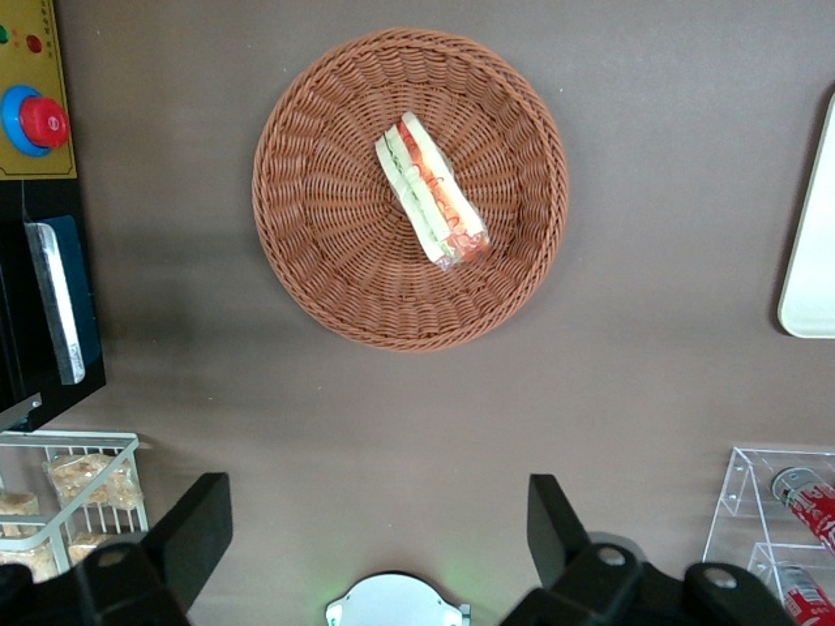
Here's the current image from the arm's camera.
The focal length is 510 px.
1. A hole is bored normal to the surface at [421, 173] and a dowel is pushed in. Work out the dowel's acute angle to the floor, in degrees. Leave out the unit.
51
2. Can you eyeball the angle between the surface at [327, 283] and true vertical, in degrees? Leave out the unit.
36
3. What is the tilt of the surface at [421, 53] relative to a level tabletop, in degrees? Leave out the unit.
55
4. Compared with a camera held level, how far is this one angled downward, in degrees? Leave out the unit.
72
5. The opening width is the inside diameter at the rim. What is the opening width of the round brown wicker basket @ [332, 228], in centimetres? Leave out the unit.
27.3
